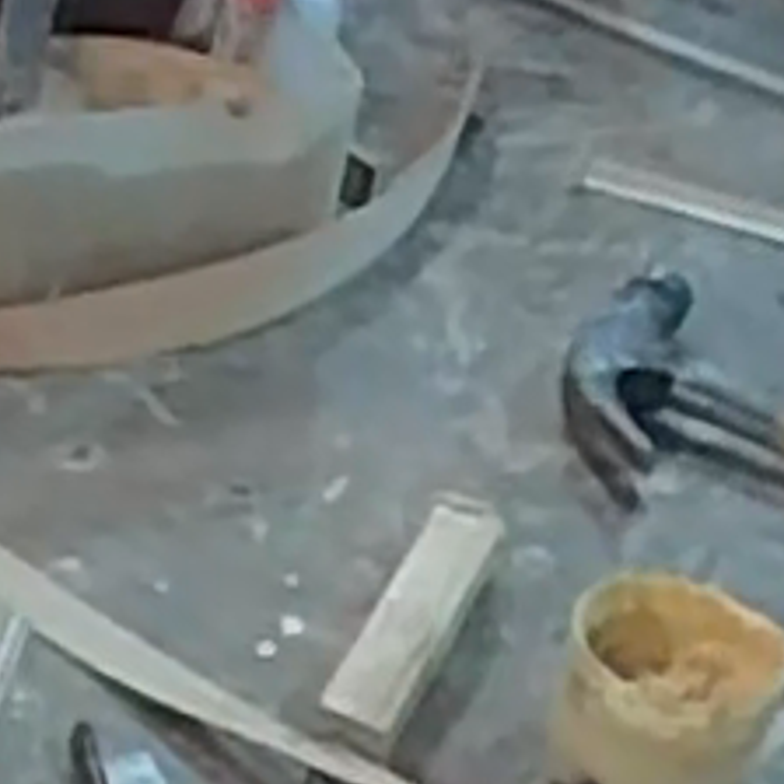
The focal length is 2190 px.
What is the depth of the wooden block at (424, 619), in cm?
61.2
